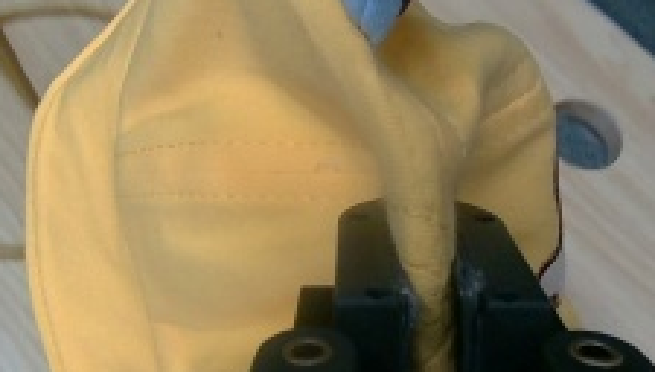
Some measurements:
i need the depth for the yellow hat @ (216, 155) 0.140 m
i need the depth for the surface at (394, 364) 0.078 m
i need the depth for the surface at (248, 231) 0.138 m
i need the depth for the surface at (103, 24) 0.384 m
i need the depth for the surface at (638, 248) 0.345 m
i need the depth for the surface at (641, 36) 1.213 m
Less than 0.53 m from the camera: is that where the surface at (572, 15) is? True or false? True
What's the depth of the surface at (426, 120) in this frame? 0.094 m
